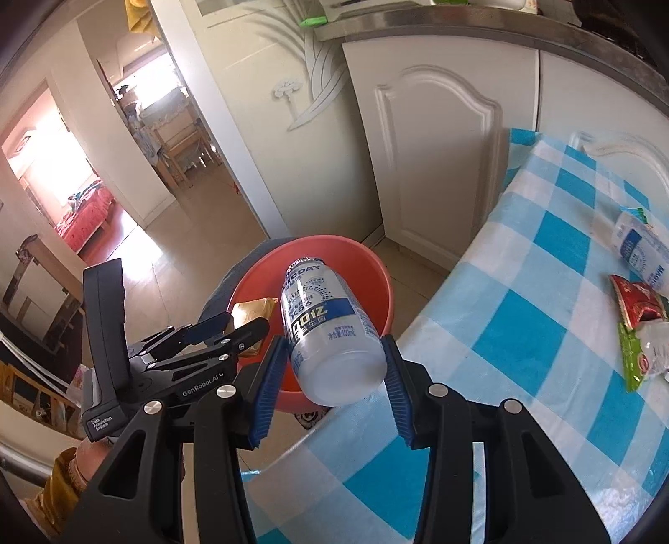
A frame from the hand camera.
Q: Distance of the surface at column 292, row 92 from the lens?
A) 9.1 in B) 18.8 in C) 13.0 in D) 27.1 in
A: B)
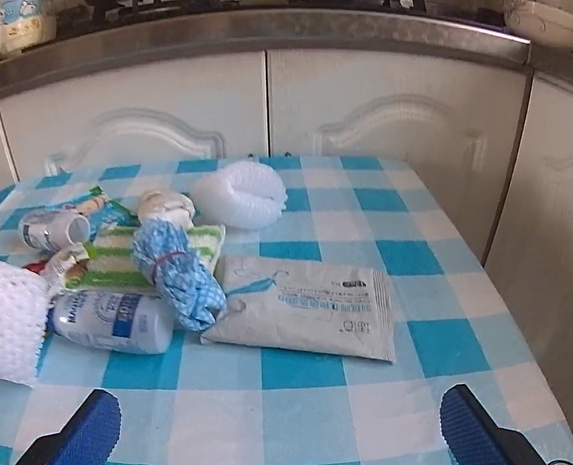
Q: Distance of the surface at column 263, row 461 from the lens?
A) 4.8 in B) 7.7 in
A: B)
